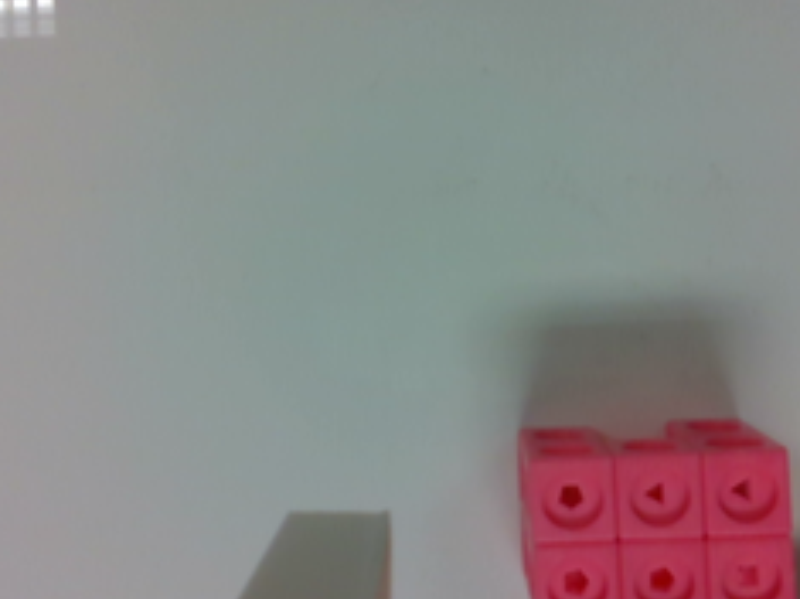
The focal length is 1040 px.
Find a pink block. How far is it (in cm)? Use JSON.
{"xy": [750, 573], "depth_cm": 23.8}
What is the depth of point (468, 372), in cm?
27.2
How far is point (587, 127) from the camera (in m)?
0.270
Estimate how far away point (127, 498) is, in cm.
27.3
